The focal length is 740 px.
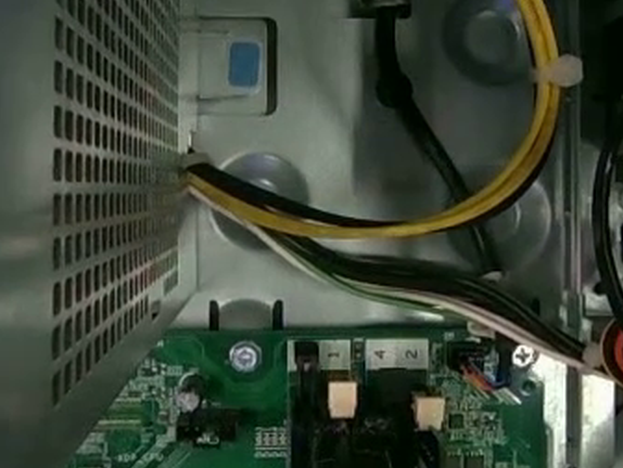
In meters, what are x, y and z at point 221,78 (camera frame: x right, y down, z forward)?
(-0.025, -0.042, 0.198)

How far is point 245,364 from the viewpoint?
0.191m

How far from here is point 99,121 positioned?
0.085m

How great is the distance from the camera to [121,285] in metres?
0.099

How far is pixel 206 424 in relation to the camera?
186 millimetres

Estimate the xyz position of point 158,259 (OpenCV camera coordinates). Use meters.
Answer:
(-0.028, 0.004, 0.134)

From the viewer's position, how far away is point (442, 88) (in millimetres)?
202

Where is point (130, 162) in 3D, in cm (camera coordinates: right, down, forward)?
(-2.6, -1.0, 10.5)

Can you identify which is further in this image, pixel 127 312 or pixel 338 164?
pixel 338 164

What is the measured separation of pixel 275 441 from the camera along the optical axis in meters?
0.194

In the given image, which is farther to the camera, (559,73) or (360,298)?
(360,298)

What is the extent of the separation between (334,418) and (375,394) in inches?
0.55

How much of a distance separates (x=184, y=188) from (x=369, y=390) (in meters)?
0.069

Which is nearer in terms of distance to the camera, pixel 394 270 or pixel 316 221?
pixel 316 221

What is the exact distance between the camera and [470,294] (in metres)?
0.190

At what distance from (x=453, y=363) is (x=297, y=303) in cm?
4.4

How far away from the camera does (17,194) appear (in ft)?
0.186

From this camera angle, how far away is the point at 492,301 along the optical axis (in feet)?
0.622

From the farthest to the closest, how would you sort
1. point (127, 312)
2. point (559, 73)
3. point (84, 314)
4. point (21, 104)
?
point (559, 73) > point (127, 312) > point (84, 314) > point (21, 104)

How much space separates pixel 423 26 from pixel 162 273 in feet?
0.352

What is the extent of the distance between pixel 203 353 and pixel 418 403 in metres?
0.056

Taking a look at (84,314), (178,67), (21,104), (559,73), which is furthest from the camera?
(178,67)
